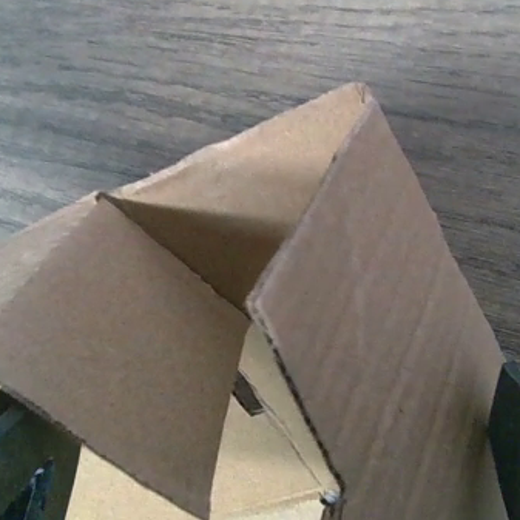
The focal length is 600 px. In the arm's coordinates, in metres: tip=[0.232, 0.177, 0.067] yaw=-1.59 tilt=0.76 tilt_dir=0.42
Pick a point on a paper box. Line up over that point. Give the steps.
Paper box: at (284, 261)
Spot straight below the gripper: (371, 375)
Error right in the picture ≈ 0.013 m, after correcting for the viewing angle (in raw pixels, the point is left of the landing spot)
Error up in the picture ≈ 0.018 m
Picture right, in the arm's axes = (cos(yaw), sin(yaw)) = (cos(-1.59), sin(-1.59)) = (-0.019, -1.000)
Picture up, in the arm's axes = (-sin(yaw), cos(yaw)) = (1.000, -0.019)
Move = error right * picture right + error up * picture up = 0.013 * (-0.019, -1.000) + 0.018 * (1.000, -0.019) = (0.018, -0.013) m
Target = tip + move = (0.232, 0.177) + (0.018, -0.013) = (0.250, 0.164) m
Length of the move = sqrt(0.018^2 + (-0.013)^2) = 0.022 m
Lined up to begin with (within 0.02 m)? 0.022 >= 0.02, so no
